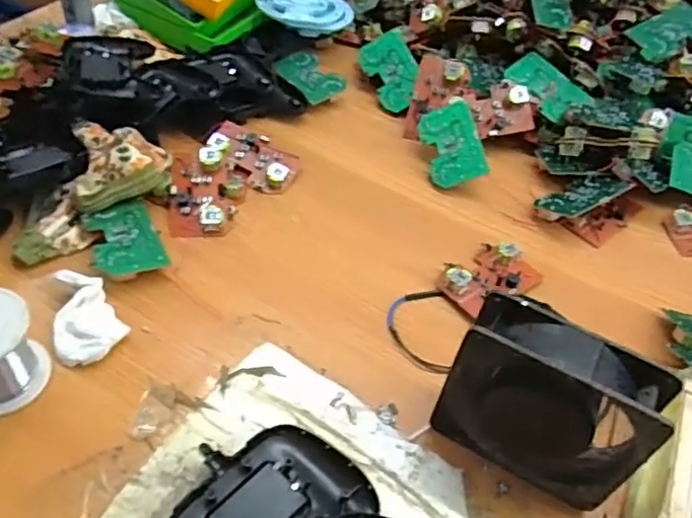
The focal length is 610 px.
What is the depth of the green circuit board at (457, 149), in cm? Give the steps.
Edge pixels: (438, 108), (462, 184)
True size ≈ 8.3 cm
Size in pixels = sqrt((462 - 438)^2 + (184 - 108)^2) = 80 px
Depth = focal length * true size / size in pixels = 610 * 8.3 / 80 = 63.3 cm
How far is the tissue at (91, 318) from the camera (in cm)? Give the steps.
Edge pixels: (72, 271), (72, 367)
True size ≈ 7.2 cm
Size in pixels = 367 - 271 = 96 px
Depth = focal length * true size / size in pixels = 610 * 7.2 / 96 = 45.8 cm
